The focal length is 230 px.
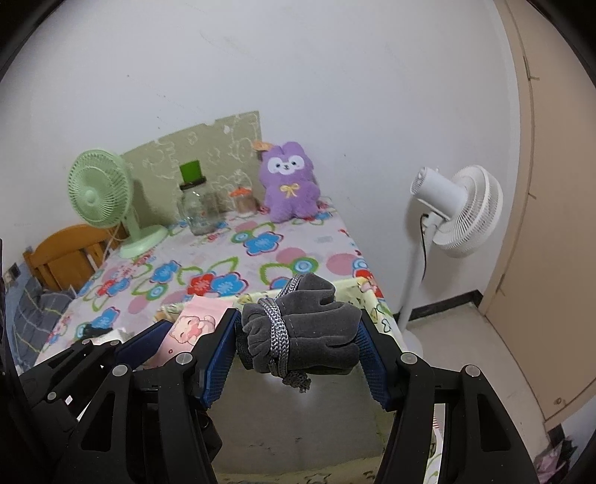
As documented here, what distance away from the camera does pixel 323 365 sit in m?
0.092

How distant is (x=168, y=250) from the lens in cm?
51.8

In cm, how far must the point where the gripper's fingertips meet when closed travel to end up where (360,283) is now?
6.8

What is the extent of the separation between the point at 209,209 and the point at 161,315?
1.342ft

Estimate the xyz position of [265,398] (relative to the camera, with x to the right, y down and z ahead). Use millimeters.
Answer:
(-30, 139, 190)

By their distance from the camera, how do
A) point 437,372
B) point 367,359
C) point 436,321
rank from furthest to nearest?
point 436,321 → point 367,359 → point 437,372

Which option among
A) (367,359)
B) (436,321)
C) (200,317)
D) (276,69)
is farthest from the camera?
(436,321)

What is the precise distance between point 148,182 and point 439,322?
1.458m

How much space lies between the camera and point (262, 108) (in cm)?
53.0

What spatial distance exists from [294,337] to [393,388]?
1.86 inches

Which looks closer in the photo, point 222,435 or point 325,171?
point 222,435

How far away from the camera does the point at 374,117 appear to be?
1.823 feet

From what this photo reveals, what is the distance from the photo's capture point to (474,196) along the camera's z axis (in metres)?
0.455

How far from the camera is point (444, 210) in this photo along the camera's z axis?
1.740ft

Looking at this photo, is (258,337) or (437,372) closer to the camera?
(437,372)

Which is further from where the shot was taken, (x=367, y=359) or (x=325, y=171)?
(x=325, y=171)

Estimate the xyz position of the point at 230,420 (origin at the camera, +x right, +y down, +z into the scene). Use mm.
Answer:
(-61, 155, 167)

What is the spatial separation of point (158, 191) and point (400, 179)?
78.4 centimetres

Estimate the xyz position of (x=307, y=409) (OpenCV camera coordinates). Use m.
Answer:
(0.011, 0.143, 0.178)

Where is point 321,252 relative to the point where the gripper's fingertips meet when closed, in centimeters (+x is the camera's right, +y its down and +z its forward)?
(4.5, -4.1, 28.5)

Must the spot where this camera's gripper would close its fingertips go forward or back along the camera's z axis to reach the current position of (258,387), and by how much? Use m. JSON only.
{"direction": "forward", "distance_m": 0.071}

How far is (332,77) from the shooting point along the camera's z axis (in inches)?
19.28

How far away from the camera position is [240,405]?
182 millimetres

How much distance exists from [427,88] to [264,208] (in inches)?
25.98

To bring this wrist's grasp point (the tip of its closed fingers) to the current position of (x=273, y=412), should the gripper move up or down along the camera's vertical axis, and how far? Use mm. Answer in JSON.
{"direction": "down", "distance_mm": 111}

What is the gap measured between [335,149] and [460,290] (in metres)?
1.017

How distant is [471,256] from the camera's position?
877 millimetres
